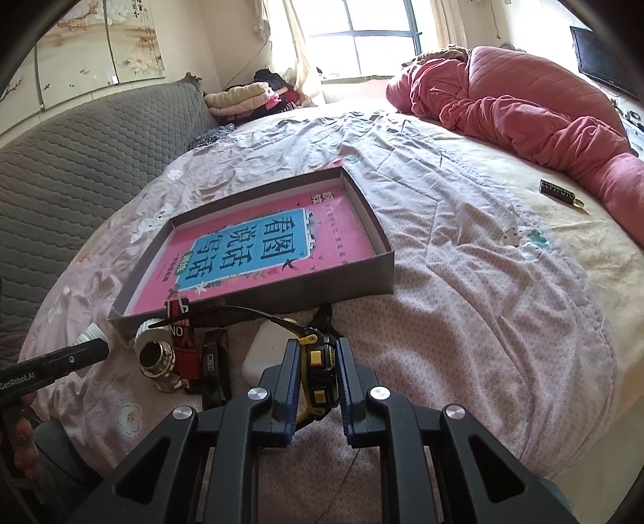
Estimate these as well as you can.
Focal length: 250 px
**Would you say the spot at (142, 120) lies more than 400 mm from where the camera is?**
yes

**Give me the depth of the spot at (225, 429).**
about 57 mm

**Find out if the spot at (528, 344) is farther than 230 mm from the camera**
no

